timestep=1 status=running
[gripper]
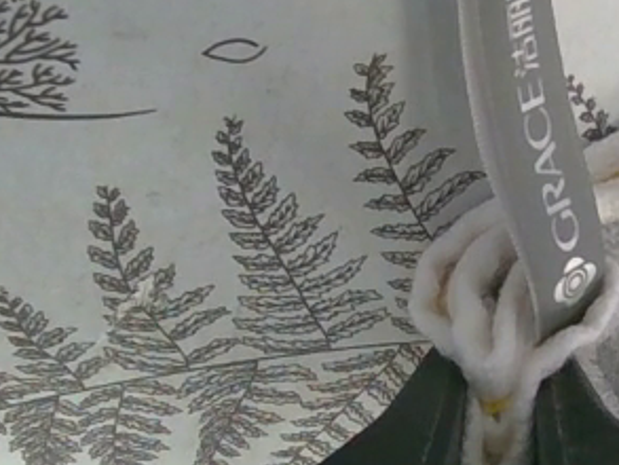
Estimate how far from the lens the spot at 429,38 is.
11.6 centimeters
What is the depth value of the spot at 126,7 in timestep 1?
10.8 centimeters
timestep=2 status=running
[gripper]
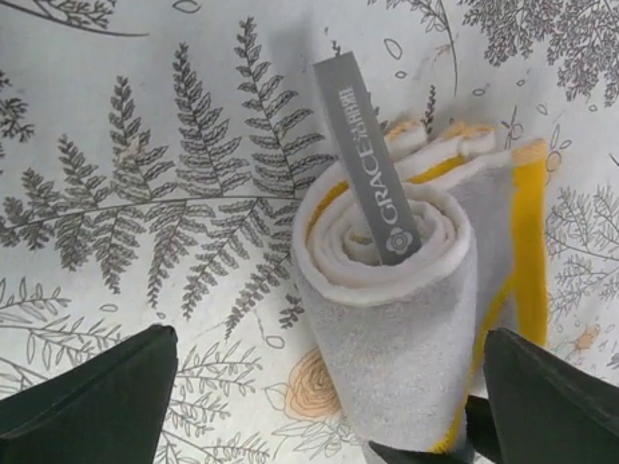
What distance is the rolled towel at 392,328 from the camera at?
16.4 centimeters
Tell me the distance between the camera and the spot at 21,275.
15.8 centimeters
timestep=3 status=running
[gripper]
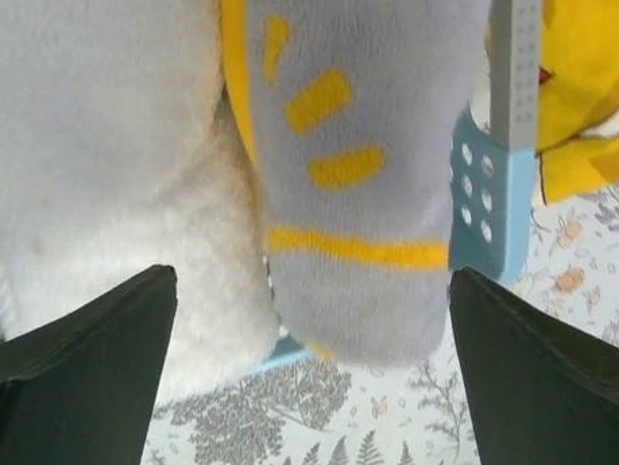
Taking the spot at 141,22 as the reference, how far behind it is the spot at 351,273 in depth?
2.3 centimeters
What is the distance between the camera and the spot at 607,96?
24.6 centimeters
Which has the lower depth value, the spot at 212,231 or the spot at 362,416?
The spot at 212,231
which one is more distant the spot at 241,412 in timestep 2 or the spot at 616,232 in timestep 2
The spot at 616,232 in timestep 2
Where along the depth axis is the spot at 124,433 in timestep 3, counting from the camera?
11.4 centimeters
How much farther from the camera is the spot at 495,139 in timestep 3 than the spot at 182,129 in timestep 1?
9.8 centimeters
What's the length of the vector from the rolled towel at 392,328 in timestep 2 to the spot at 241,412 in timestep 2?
8.4 centimeters
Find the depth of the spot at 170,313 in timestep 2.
18.5 centimeters
